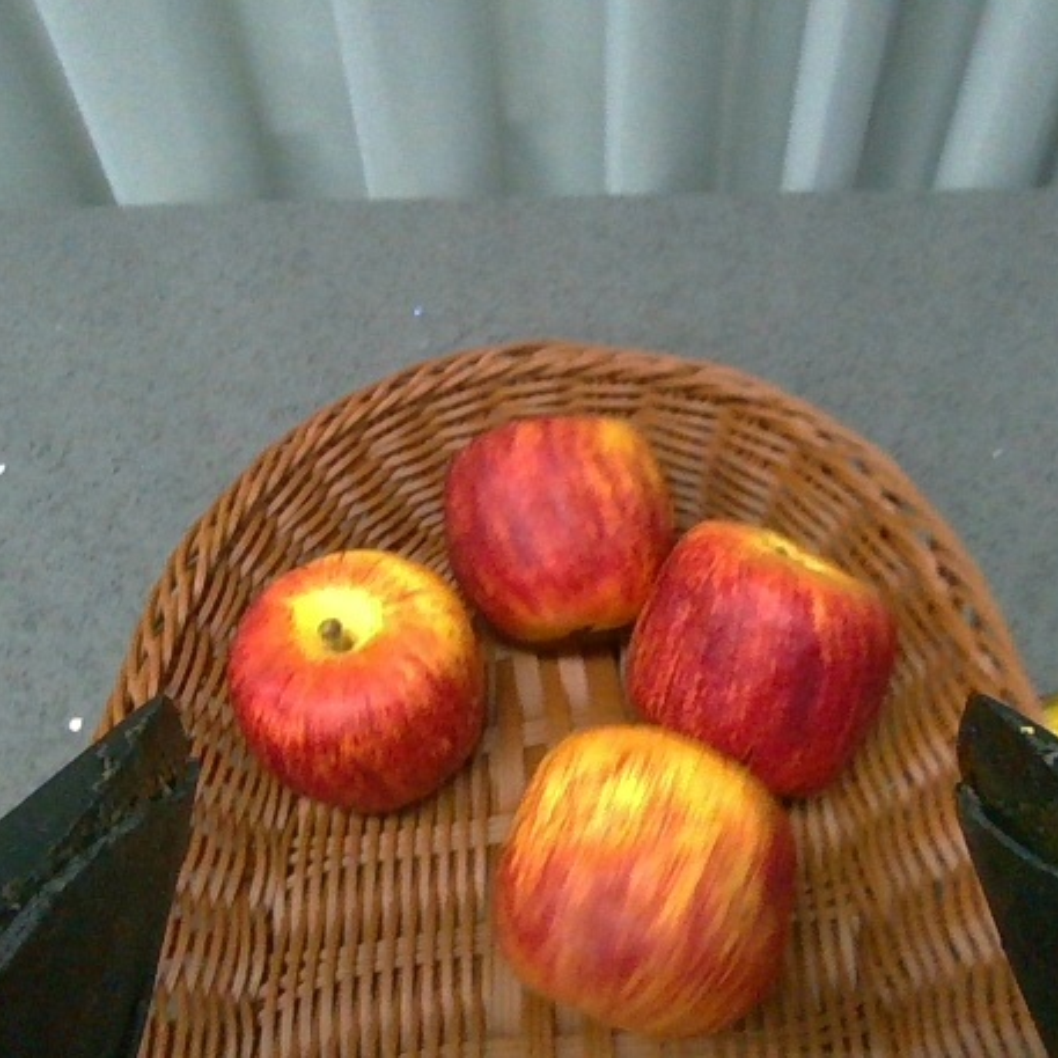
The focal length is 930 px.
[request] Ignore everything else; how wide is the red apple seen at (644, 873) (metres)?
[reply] 0.065
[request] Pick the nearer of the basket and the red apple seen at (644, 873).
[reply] red apple
